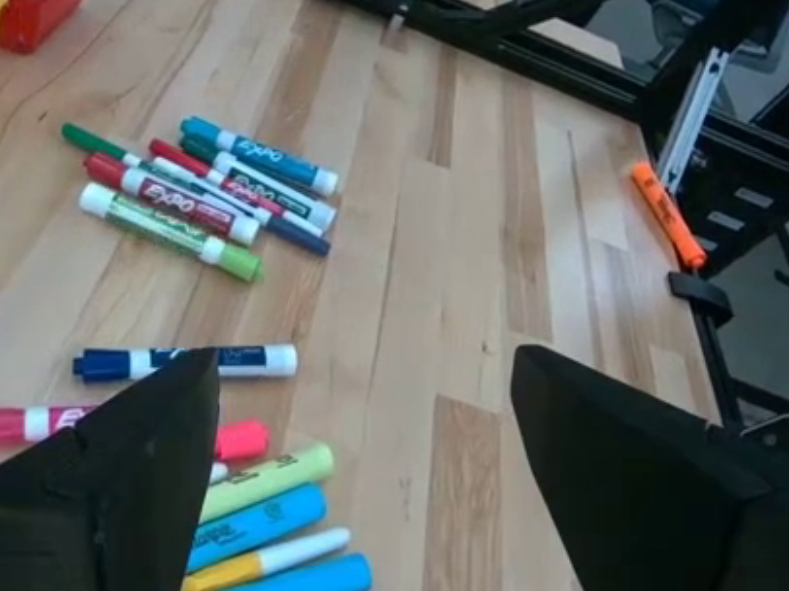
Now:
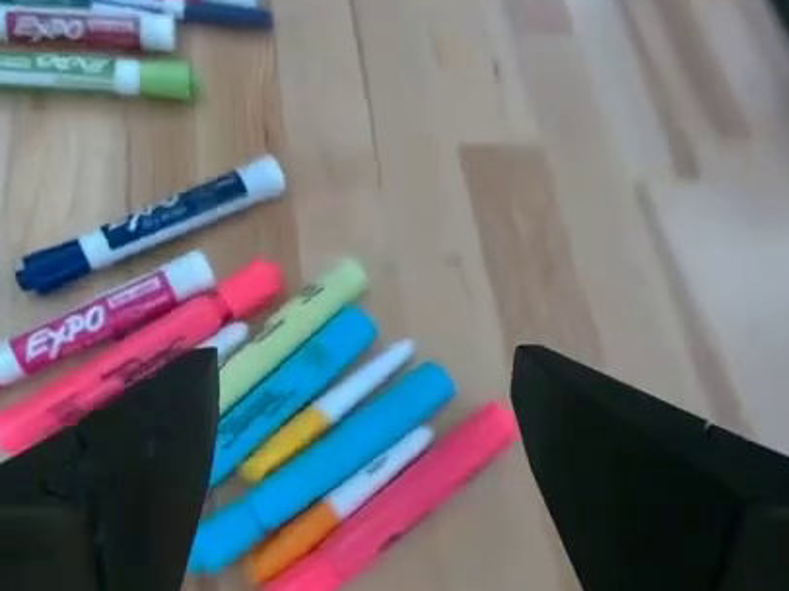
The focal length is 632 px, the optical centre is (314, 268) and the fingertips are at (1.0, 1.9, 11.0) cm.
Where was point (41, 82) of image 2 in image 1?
[152, 227]
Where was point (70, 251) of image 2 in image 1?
[120, 358]
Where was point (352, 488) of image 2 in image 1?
out of view
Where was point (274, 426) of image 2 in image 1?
[221, 556]
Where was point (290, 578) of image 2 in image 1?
out of view
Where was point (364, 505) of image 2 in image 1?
out of view
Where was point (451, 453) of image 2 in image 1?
out of view
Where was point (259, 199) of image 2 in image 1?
[272, 373]
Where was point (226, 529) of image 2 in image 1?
out of view
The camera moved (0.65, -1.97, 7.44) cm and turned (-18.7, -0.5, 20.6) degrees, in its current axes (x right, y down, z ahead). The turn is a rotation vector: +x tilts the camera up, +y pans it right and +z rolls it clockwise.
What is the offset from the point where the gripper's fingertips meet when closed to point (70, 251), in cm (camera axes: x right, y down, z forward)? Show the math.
Same point in image 1: (120, 358)
Lens distortion: small
Without the rotation = (120, 358) rotated by (18.7, 0.5, -20.6) degrees = (135, 216)
Parallax in x = 135 − 70 = 65 px
Pixels from centre = 135 − 314 = -179 px
Depth = (focal length × move right − pixels from centre × move ahead) ÷ parallax = (632 × 0.65 − (-179) × 7.44) ÷ 65 = (410.8 − (-1331.76)) ÷ 65 = 1742.56 ÷ 65 = 26.8 cm
Right of the camera = (x − centre x) × depth ÷ focal length = (70 − 314) × 26.8 ÷ 632 = -10.3 cm
Down from the camera = (y − centre y) × depth ÷ focal length = (251 − 268) × 26.8 ÷ 632 = -0.7 cm
Offset = (right, down, depth) − fingertips = (-10.3, -0.7, 26.8) − (1.0, 1.9, 11.0) = (-11.3, -2.6, 15.8) cm
Between the fingers? no
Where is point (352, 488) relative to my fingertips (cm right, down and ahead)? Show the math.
Same point in image 1: out of view, so can't triangulate
Estimated depth ≈ 23.9 cm
Right of the camera = (x − centre x) × depth ÷ focal length = (352 − 314) × 23.9 ÷ 632 = 1.4 cm
Down from the camera = (y − centre y) × depth ÷ focal length = (488 − 268) × 23.9 ÷ 632 = 8.3 cm
Offset = (right, down, depth) − fingertips = (1.4, 8.3, 23.9) − (1.0, 1.9, 11.0) = (0.4, 6.4, 12.9) cm
Between the fingers? no
